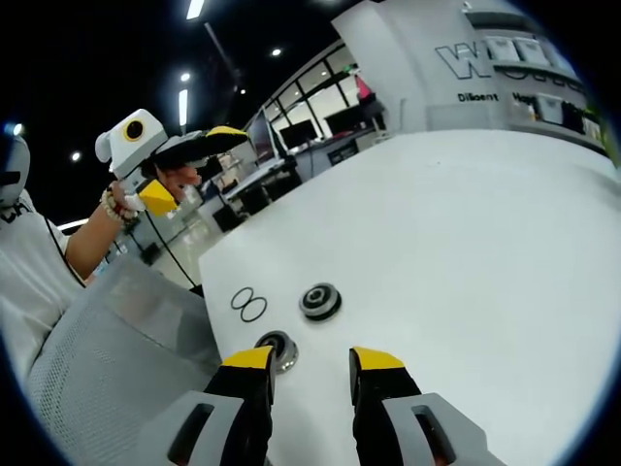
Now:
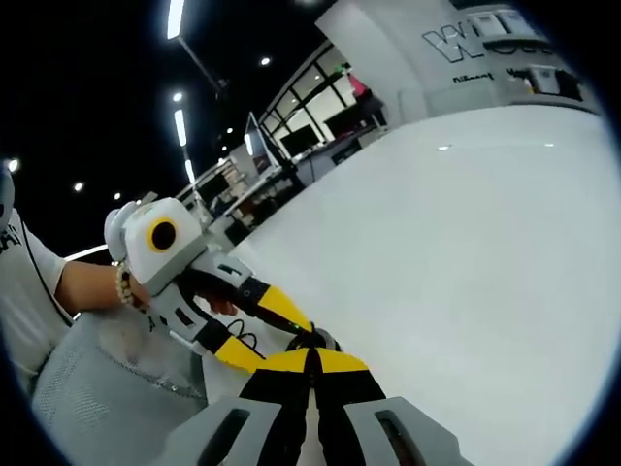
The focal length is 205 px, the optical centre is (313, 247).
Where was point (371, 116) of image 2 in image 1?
[371, 119]
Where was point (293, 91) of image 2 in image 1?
[298, 84]
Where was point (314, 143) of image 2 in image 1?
[312, 138]
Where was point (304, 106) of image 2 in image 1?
[306, 99]
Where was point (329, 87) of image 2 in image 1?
[334, 85]
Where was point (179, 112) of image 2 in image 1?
[184, 92]
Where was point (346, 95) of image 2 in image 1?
[350, 95]
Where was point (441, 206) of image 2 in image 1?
[420, 213]
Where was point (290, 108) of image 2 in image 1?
[292, 100]
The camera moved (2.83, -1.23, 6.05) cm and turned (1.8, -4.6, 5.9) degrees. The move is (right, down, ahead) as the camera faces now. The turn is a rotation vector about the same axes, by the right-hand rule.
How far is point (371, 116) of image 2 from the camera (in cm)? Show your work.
In image 1: (371, 119)
Lens distortion: too large to triangulate
Depth by eye: about 202.6 cm
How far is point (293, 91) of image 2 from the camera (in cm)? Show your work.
In image 1: (298, 84)
Lens distortion: too large to triangulate
Depth by eye: about 331.9 cm
